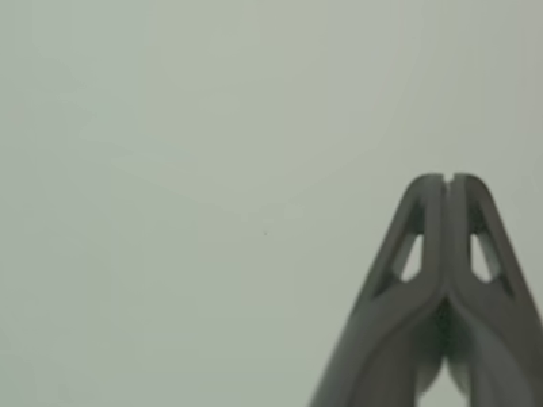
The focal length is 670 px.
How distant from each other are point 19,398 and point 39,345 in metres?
0.089

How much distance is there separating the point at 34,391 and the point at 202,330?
0.217 m

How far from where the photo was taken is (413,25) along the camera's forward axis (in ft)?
1.784

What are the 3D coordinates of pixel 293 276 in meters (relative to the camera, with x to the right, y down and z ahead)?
(0.022, 0.075, 0.700)

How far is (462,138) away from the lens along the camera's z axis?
58.6 cm

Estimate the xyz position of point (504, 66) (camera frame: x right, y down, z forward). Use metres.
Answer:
(0.198, -0.119, 0.544)

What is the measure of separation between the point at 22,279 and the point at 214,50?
1.081 feet

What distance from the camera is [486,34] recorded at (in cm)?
53.3

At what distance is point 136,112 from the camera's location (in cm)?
63.8

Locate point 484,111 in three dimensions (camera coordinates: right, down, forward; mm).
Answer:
(186, -82, 568)

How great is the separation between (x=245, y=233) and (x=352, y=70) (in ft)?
0.665

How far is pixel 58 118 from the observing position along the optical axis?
25.78 inches

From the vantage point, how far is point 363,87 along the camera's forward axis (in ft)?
1.907

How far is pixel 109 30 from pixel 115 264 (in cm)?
24.4

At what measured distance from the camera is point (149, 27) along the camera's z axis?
0.595m

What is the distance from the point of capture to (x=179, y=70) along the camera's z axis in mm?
609

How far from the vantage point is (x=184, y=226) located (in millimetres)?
692
